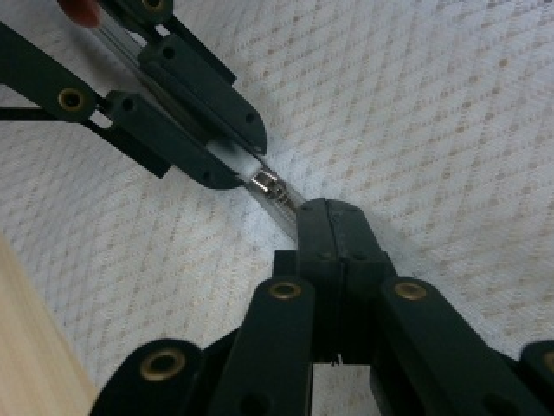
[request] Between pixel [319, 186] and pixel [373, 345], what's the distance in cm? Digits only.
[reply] 5.1
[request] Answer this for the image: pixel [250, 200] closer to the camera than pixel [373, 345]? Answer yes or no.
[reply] No
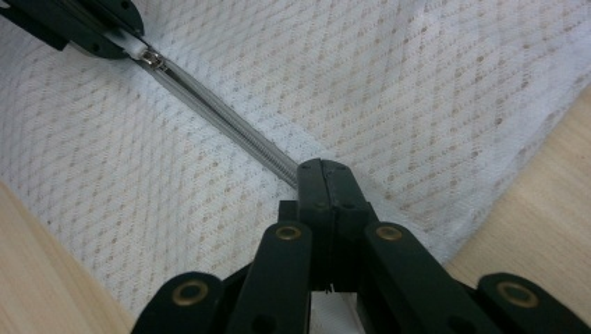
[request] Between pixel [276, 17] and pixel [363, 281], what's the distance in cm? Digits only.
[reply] 10.3
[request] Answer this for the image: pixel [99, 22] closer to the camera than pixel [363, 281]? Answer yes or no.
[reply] No
